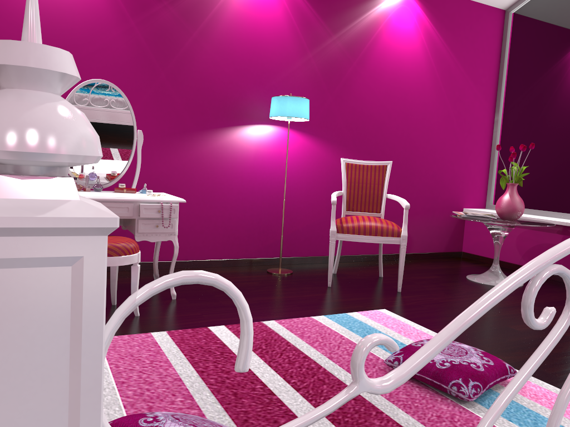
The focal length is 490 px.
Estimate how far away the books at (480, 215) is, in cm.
393.9
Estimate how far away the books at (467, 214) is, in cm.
400.0
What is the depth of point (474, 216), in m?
3.954
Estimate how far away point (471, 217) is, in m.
3.960
